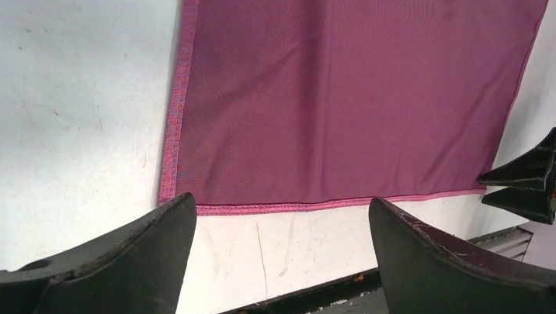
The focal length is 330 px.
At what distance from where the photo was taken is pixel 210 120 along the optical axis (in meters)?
0.21

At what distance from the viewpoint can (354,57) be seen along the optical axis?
0.862 ft

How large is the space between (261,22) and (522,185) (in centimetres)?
40.6

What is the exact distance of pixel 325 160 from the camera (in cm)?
27.6

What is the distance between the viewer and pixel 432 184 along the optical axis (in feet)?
1.29

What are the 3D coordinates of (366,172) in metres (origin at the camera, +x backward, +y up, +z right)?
(-0.312, -0.015, 0.083)

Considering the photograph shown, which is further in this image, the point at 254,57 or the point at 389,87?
the point at 389,87

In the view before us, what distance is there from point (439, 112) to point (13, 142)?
1.184ft

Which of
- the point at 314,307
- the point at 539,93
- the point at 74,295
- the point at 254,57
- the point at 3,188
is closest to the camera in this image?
the point at 74,295

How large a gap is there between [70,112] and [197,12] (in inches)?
3.31

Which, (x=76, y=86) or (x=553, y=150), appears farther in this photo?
(x=553, y=150)

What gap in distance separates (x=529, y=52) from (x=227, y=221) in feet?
1.56

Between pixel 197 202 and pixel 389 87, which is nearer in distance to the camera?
pixel 197 202

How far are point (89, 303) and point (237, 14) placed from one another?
0.569 feet

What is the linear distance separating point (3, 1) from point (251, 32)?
118 millimetres

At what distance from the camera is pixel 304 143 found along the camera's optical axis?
0.841ft

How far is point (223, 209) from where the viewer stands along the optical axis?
22.9cm

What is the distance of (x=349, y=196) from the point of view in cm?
30.8

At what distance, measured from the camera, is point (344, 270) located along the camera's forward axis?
336mm

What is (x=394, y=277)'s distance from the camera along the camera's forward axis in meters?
0.11

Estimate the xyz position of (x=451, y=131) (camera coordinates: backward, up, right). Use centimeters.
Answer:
(-38.3, 3.0, 20.2)

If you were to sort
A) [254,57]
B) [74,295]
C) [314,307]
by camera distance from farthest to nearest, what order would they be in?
[314,307] > [254,57] > [74,295]

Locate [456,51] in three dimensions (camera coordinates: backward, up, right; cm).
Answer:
(-34.5, 11.0, 18.6)
